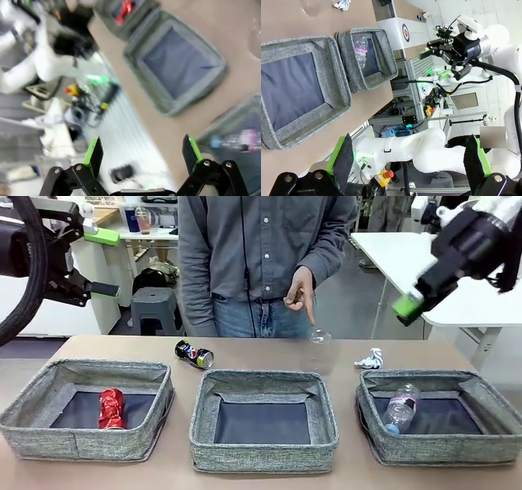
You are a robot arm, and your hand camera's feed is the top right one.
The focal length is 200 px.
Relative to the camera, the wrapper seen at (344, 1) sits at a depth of 688 mm.
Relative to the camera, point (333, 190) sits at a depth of 88 mm.
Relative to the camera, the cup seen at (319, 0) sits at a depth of 598 mm.
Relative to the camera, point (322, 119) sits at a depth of 542 mm.
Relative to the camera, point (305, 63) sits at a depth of 532 mm.
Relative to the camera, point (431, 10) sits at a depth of 2503 mm.
